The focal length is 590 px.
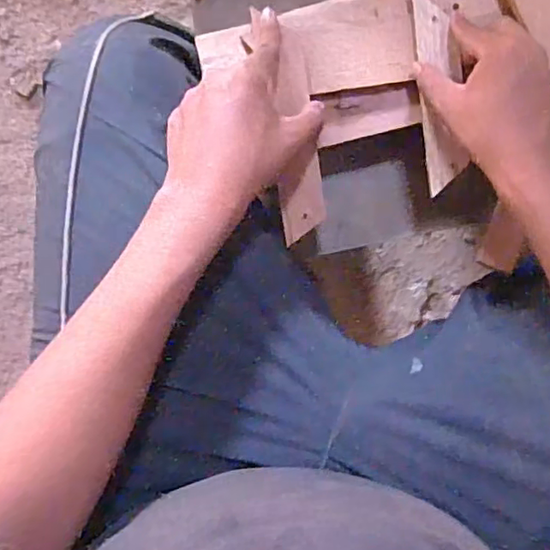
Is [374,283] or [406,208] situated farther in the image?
[374,283]

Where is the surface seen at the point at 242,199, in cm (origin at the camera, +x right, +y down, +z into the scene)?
(-1.9, -5.1, 39.4)

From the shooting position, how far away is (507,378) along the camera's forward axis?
0.414 m

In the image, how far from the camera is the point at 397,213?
52.9 centimetres

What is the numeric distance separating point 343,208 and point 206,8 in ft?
0.703

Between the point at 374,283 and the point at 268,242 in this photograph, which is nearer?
the point at 268,242

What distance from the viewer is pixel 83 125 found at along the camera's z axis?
446mm

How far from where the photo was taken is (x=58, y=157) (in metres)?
0.451

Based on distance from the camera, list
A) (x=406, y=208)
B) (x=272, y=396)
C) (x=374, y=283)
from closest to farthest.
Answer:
(x=272, y=396) → (x=406, y=208) → (x=374, y=283)

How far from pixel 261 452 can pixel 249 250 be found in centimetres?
14.7

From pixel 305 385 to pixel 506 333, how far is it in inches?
6.44

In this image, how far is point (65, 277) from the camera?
0.441 m

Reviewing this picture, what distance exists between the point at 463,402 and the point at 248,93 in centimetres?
26.0

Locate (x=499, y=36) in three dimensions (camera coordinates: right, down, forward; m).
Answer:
(0.158, -0.168, 0.390)

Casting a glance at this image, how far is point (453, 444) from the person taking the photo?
1.311 feet

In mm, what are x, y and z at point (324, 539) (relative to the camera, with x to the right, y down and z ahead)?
(27, 134, 307)

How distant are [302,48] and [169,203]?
18.3 cm

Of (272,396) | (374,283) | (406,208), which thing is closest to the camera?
(272,396)

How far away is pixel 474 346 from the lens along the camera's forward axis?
0.437 metres

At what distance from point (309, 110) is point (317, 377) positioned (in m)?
0.196

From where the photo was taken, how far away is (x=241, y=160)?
0.392 meters

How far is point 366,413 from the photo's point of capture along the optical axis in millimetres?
415
